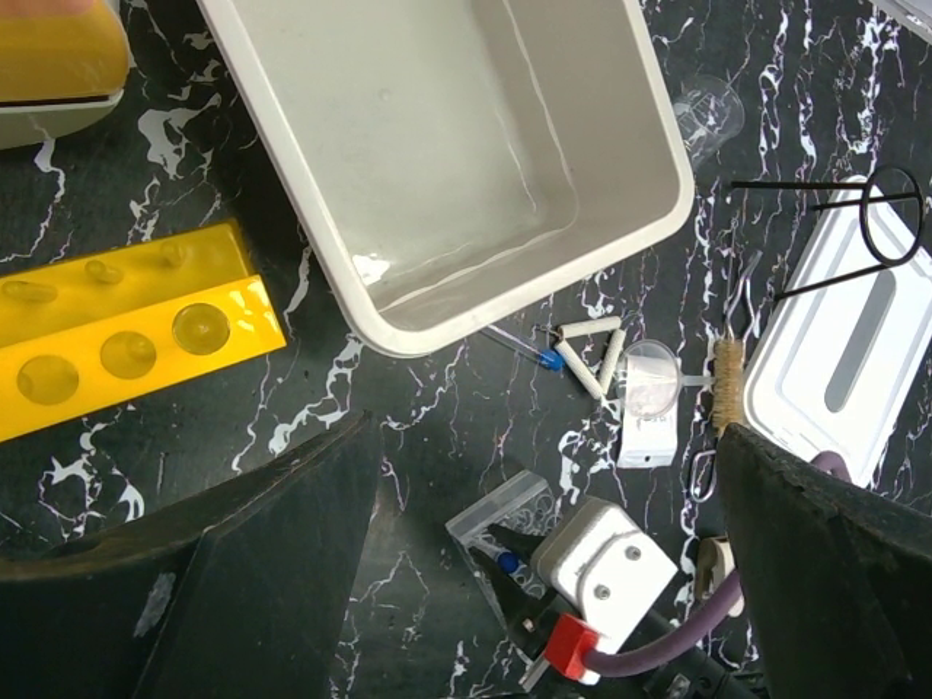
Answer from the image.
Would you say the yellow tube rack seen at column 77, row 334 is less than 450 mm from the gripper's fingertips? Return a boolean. true
